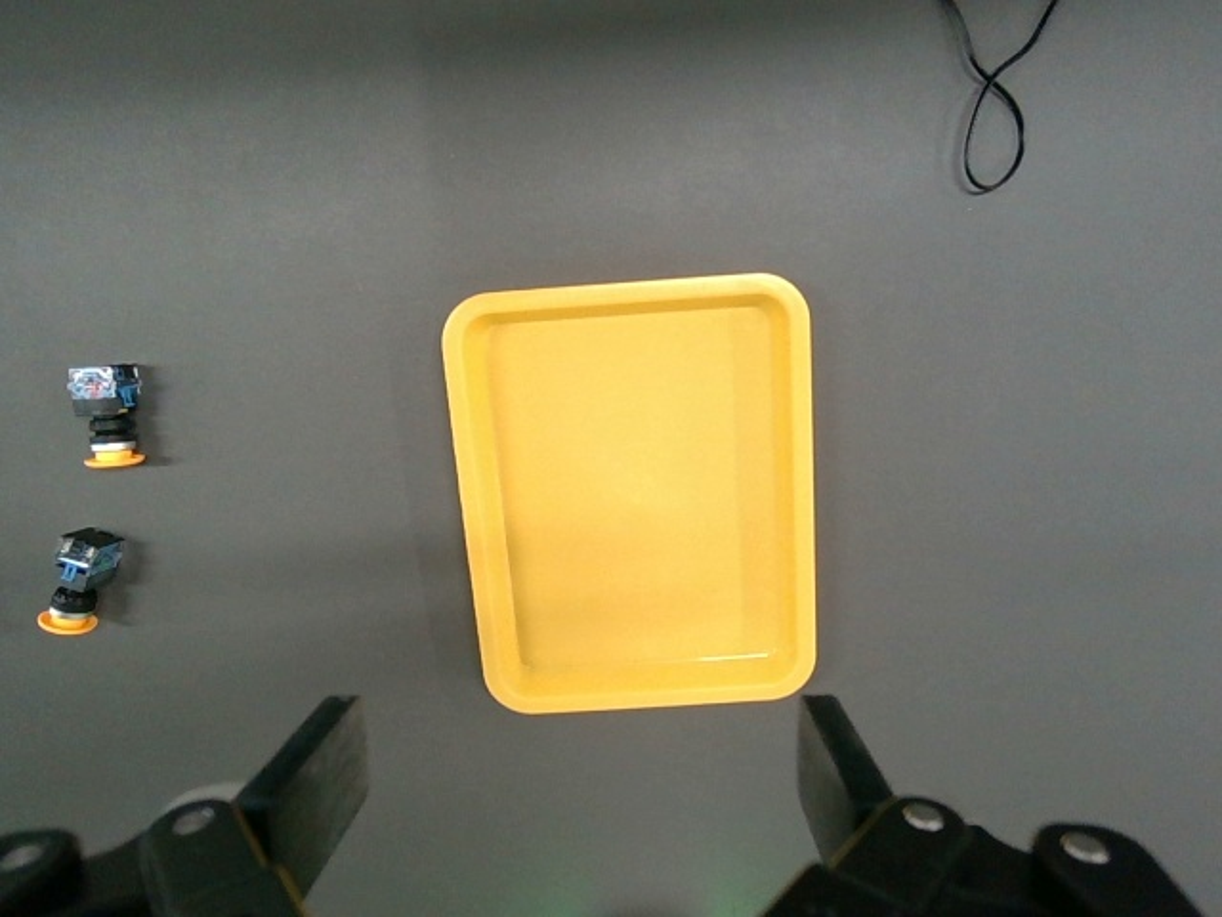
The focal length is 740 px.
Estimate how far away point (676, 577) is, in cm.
59.9
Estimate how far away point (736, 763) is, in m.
0.636
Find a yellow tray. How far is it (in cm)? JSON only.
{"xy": [634, 449], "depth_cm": 57.7}
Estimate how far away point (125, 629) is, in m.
0.624
